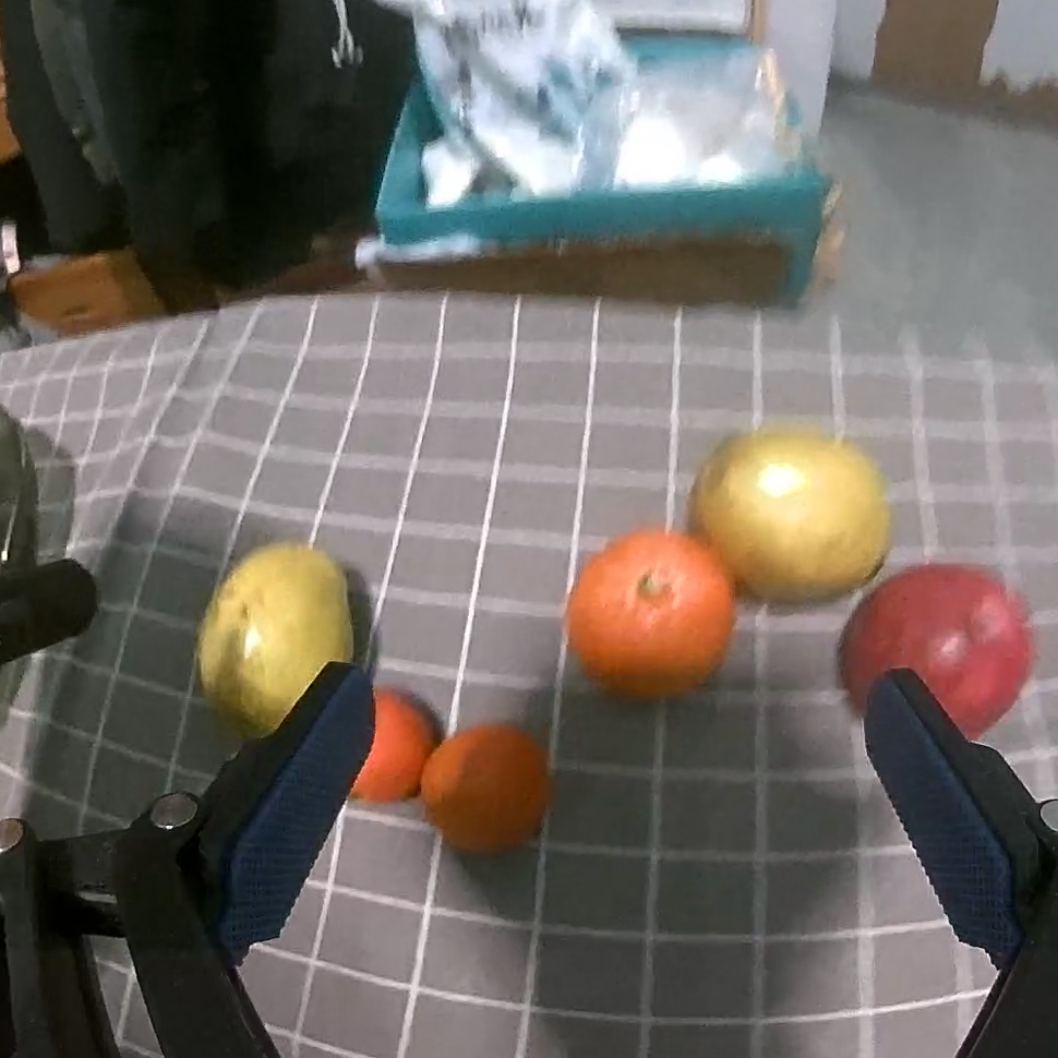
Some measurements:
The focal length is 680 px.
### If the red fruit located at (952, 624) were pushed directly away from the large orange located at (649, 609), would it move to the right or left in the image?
right

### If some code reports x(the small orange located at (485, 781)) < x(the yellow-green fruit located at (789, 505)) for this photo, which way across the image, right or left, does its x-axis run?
right

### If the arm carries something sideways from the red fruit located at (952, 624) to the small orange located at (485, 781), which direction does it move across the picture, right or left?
left

